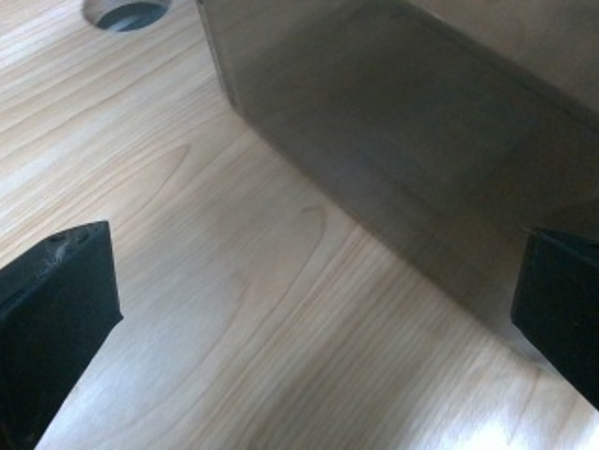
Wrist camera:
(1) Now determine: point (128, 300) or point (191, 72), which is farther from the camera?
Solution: point (191, 72)
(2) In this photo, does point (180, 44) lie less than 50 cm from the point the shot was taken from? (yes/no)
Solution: yes
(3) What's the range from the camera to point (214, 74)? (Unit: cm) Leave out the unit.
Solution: 20.2
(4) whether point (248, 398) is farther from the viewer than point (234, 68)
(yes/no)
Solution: no
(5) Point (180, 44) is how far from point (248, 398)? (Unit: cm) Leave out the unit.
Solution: 17.7
